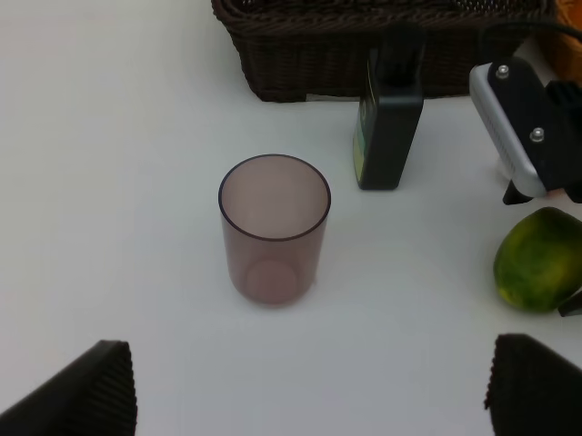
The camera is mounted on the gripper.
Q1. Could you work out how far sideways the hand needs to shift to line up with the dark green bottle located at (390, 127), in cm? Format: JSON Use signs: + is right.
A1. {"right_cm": 7.4}

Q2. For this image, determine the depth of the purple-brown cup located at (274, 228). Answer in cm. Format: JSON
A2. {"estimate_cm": 41.5}

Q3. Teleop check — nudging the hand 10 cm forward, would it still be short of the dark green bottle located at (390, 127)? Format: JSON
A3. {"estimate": true}

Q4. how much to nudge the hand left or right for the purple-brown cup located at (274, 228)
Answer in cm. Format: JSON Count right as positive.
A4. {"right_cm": -1.8}

